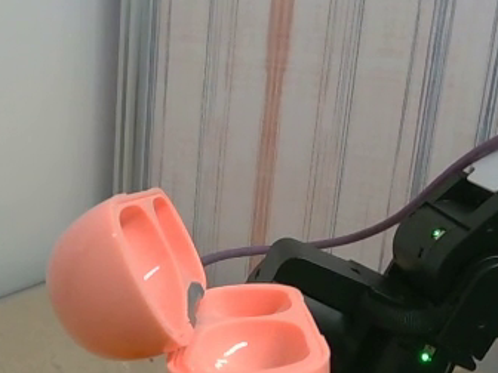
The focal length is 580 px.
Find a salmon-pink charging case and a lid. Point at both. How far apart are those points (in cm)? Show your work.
Salmon-pink charging case: at (245, 347), depth: about 7.6 cm
Lid: at (126, 283), depth: about 7.2 cm
Difference across the image: about 1.7 cm
Depth difference = 7.6 - 7.2 = 0.4 cm
Straight-line distance = sqrt(difference across the image^2 + depth difference^2) = sqrt(1.7^2 + 0.4^2) = 1.7 cm
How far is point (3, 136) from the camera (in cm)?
82.9
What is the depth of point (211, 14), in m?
0.877
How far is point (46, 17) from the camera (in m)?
0.849
